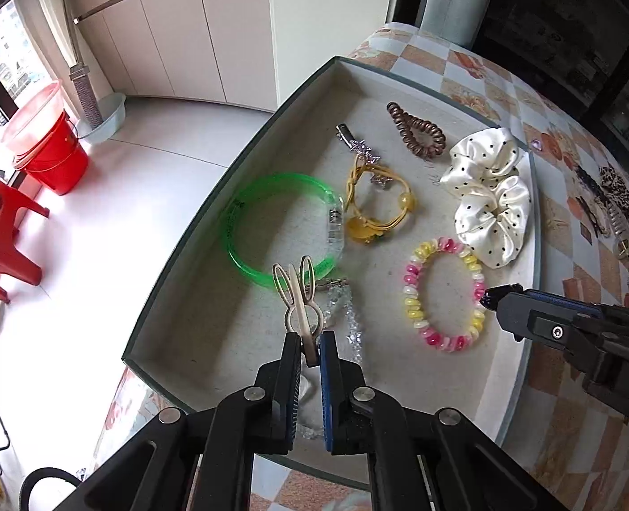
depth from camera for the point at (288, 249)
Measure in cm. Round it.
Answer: It's 17 centimeters away.
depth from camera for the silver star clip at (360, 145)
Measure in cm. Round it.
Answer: It's 19 centimeters away.
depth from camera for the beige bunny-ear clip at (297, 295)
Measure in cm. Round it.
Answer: It's 13 centimeters away.
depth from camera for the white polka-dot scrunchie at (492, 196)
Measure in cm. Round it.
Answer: It's 17 centimeters away.
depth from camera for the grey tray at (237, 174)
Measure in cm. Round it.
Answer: It's 16 centimeters away.
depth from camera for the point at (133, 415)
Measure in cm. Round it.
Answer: It's 13 centimeters away.
